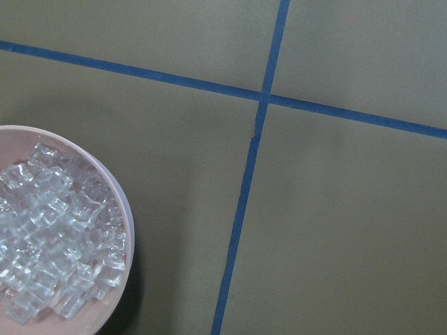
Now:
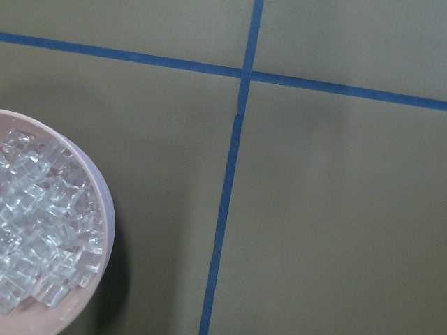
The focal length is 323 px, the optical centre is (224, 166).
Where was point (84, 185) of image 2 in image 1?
[105, 201]
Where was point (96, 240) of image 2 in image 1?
[114, 255]
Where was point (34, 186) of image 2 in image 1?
[57, 200]
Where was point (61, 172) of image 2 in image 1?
[84, 187]
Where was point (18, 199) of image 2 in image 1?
[41, 213]
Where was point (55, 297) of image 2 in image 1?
[72, 309]
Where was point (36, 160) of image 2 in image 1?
[59, 174]
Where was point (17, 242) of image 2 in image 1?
[37, 254]
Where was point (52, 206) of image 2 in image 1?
[74, 220]
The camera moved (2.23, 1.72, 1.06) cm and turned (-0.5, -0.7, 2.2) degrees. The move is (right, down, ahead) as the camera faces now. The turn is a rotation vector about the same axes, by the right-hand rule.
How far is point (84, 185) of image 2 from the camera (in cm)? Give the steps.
Same point in image 1: (105, 201)
Lens distortion: small
Corrected for the turn = (105, 201) rotated by (0.5, 0.7, -2.2) degrees = (111, 202)
Shift in x = 111 - 84 = 27 px
Pixels from centre = 111 - 224 = -113 px
Depth = (focal length * move right - pixels from centre * move ahead) / shift = (323 * 2.23 - (-113) * 1.06) / 27 = (720.29 - (-119.78)) / 27 = 840.07 / 27 = 31.1 cm
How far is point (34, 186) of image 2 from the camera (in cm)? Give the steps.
Same point in image 1: (57, 200)
Lens distortion: small
Corrected for the turn = (57, 200) rotated by (0.5, 0.7, -2.2) degrees = (63, 203)
Shift in x = 63 - 34 = 29 px
Pixels from centre = 63 - 224 = -161 px
Depth = (focal length * move right - pixels from centre * move ahead) / shift = (323 * 2.23 - (-161) * 1.06) / 29 = (720.29 - (-170.66)) / 29 = 890.95 / 29 = 30.7 cm
